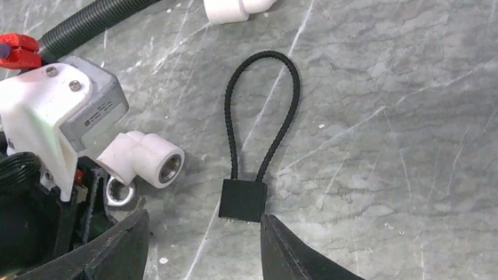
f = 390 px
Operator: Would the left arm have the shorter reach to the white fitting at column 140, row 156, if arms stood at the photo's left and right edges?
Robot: yes
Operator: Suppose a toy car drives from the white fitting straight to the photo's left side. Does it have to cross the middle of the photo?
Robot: no
